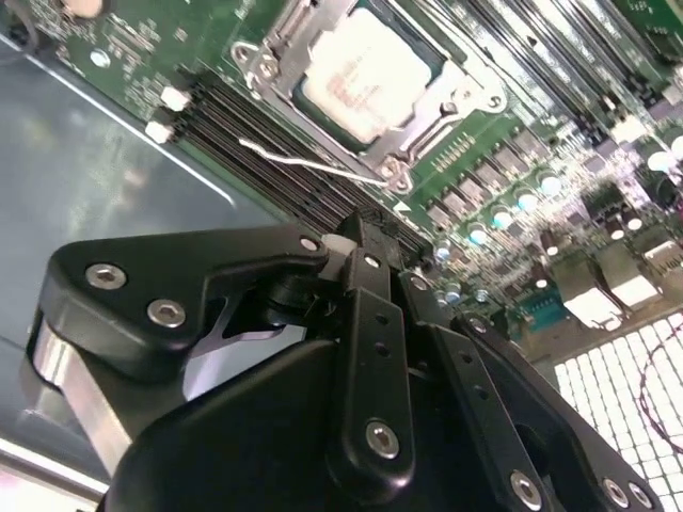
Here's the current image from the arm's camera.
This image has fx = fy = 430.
farther from camera (the cpu at pixel (x=367, y=74) vs the thin pale lever at pixel (x=299, y=160)):
the thin pale lever
the cover at pixel (x=276, y=61) depth estimate:
0.174 m
pixel (x=340, y=40) distance from viewpoint:
0.164 m
relative depth pixel (x=179, y=238) wrt pixel (x=140, y=370):
0.021 m
farther one between pixel (x=83, y=156) and pixel (x=126, y=425):
pixel (x=83, y=156)
camera depth of pixel (x=409, y=356):
0.103 m
depth to pixel (x=187, y=73):
0.191 m
